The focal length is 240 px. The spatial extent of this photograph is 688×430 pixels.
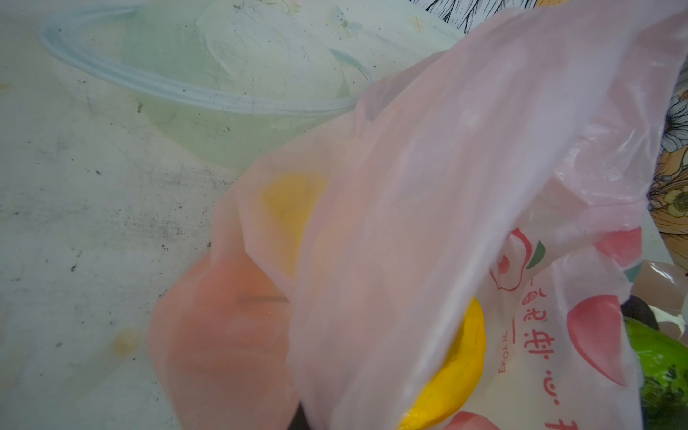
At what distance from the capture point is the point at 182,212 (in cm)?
15.8

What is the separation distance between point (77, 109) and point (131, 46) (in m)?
0.063

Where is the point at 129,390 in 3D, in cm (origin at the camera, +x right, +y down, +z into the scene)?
(-10.5, 8.6, 12.2)

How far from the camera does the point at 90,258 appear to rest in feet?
0.435

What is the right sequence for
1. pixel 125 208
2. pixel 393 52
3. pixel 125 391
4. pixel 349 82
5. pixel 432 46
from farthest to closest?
pixel 432 46, pixel 393 52, pixel 349 82, pixel 125 208, pixel 125 391

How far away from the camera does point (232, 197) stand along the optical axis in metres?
0.171

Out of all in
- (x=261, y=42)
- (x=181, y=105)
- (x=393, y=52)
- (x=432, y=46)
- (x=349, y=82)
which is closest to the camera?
(x=181, y=105)

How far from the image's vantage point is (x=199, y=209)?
0.533 ft

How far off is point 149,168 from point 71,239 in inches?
2.10

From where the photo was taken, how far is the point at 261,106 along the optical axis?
21.0 centimetres

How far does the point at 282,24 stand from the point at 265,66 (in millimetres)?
66

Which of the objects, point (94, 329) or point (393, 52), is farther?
point (393, 52)

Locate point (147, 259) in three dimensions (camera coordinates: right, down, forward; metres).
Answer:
(-0.112, 0.028, 0.142)

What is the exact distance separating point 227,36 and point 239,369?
254 mm

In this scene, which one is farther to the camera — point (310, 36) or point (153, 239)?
point (310, 36)

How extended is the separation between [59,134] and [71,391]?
5.29 inches

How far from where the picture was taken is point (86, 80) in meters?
0.163

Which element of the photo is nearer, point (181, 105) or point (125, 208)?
point (125, 208)

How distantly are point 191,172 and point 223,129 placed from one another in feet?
0.139

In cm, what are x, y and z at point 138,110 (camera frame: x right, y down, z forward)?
(-13.9, -6.5, 16.9)

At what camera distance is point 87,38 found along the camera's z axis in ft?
0.565

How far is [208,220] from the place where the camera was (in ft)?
0.532

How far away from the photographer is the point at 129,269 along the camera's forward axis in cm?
13.8
